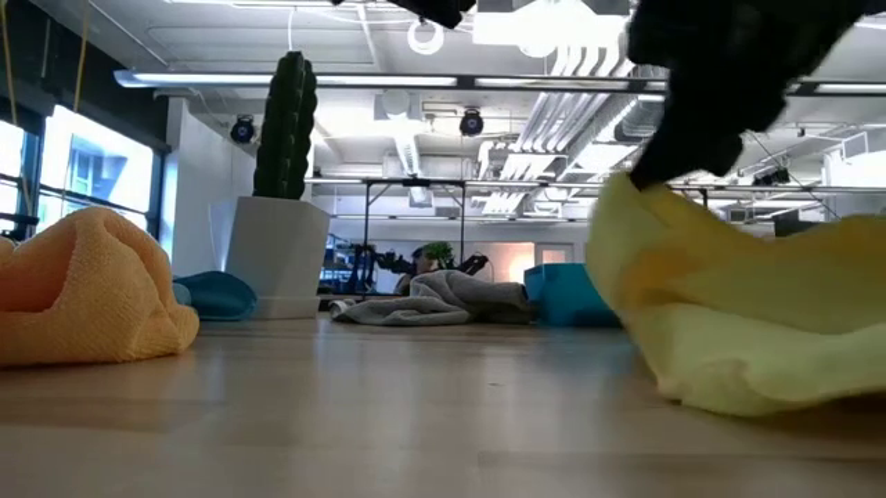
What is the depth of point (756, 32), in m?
0.232
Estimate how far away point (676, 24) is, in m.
0.290
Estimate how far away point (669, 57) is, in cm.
32.2
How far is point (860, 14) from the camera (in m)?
0.269
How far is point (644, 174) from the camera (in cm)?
28.8
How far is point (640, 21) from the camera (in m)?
0.302
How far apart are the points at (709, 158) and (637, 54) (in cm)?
10.0
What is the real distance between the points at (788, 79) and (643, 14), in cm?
9.5
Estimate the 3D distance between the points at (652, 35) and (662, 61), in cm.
2.8
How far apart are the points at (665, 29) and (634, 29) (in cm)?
2.0
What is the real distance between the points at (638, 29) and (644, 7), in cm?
1.6
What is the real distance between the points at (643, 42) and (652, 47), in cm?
0.8
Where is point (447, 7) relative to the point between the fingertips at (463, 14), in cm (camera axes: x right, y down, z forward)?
-1.0, -0.9, 0.9
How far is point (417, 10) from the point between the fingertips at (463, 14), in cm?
3.2
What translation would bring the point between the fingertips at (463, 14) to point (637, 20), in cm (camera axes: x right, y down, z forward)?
11.5, -0.1, 1.0
